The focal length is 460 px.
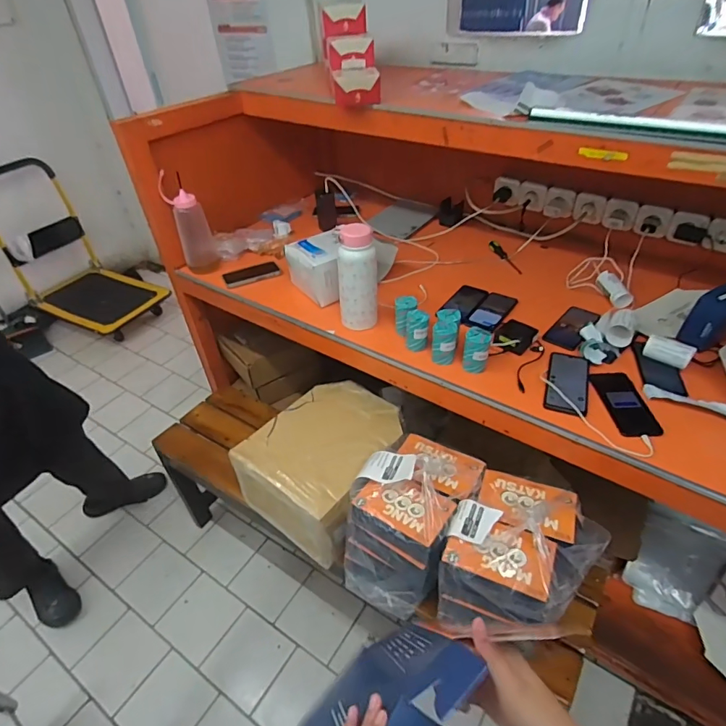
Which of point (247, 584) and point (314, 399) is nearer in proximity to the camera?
point (314, 399)

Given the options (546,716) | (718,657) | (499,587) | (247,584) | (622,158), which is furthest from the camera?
(247,584)

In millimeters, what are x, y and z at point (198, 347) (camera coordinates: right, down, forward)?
(-558, -53, 1569)

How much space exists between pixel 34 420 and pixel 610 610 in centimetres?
152.9

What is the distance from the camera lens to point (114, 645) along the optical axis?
132.5 centimetres

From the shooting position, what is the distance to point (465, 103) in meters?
1.091

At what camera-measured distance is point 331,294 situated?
1142 millimetres

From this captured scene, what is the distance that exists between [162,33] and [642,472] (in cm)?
249.7

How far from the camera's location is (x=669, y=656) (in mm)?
1070

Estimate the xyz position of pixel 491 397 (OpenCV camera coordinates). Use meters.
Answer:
(0.260, 0.070, 0.934)

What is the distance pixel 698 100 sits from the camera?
3.377 ft

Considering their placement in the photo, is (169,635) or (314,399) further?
(169,635)

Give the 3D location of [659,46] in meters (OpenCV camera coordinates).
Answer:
(0.752, -0.800, 1.174)

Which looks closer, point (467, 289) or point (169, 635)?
point (467, 289)

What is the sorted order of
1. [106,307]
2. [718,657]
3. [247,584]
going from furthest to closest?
[106,307] > [247,584] > [718,657]

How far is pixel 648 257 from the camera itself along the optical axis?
1176 mm

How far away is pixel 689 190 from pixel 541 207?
0.361 metres

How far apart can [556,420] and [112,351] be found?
2236mm

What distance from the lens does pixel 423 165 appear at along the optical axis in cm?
153.8

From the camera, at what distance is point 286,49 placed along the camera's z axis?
164.3 centimetres

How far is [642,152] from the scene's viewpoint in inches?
34.54

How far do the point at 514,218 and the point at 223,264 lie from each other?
868 millimetres

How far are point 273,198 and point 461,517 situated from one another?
4.318 feet
